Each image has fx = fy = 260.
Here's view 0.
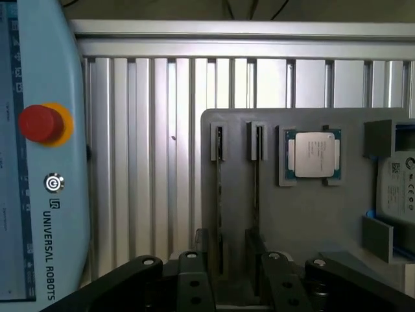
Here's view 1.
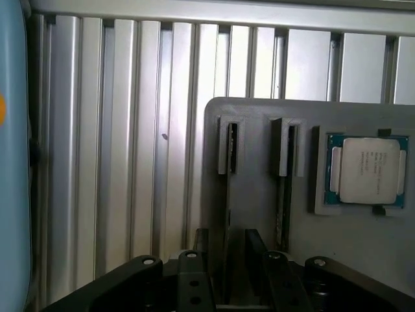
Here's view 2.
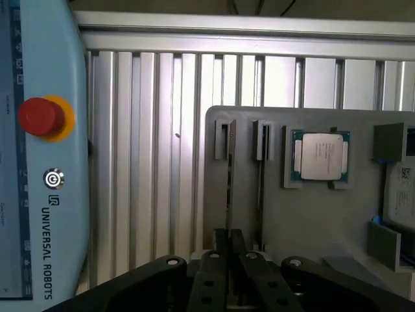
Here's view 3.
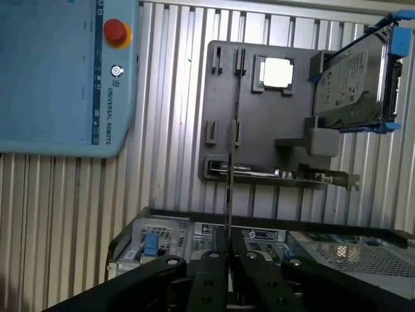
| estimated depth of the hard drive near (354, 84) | 11.6 in |
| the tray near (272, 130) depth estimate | 15.7 in |
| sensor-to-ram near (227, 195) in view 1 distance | 6.7 in |
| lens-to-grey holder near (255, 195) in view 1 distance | 6.8 in |
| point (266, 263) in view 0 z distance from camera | 4.0 in |
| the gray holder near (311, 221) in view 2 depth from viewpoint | 9.7 in |
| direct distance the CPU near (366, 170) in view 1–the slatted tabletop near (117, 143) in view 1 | 6.5 in |
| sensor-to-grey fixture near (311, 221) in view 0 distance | 10.0 in |
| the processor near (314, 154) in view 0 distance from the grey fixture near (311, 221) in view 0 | 2.7 in |
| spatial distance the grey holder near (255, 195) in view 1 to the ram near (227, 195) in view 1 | 0.8 in |
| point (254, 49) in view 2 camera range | 9.7 in |
